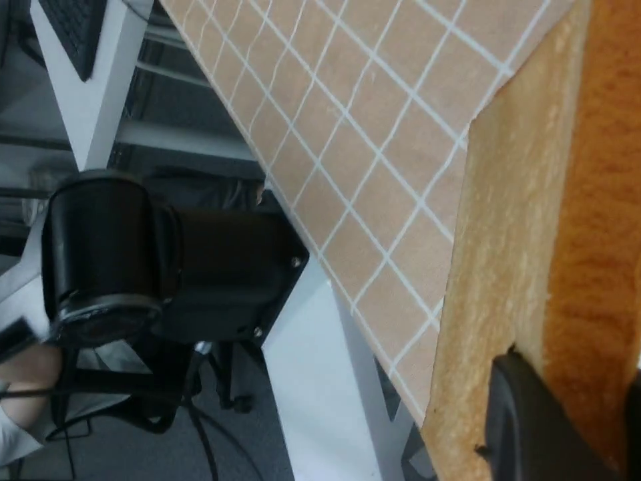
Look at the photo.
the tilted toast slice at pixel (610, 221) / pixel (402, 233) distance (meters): 0.262
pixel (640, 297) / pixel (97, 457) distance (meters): 3.290
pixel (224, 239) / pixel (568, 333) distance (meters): 0.327
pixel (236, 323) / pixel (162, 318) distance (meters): 0.063
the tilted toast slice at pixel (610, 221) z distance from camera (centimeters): 8.8
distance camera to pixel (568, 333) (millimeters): 89
